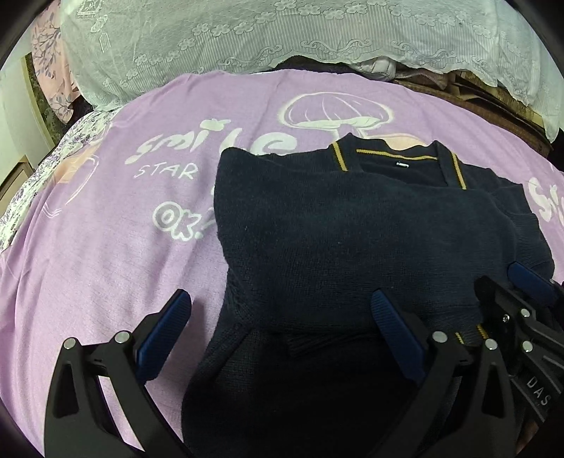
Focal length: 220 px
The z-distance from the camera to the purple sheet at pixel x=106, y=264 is 121 millimetres.
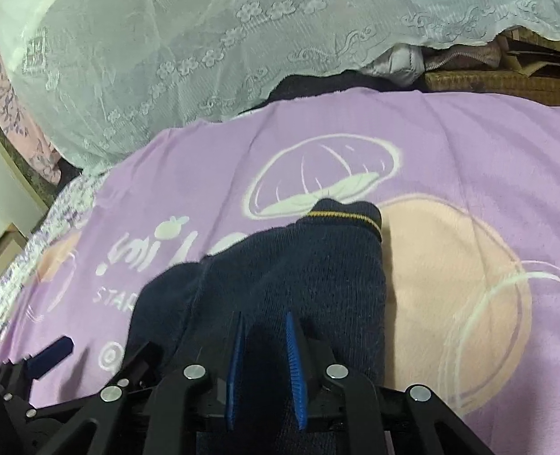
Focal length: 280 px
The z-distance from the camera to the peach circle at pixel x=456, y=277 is 143 millimetres.
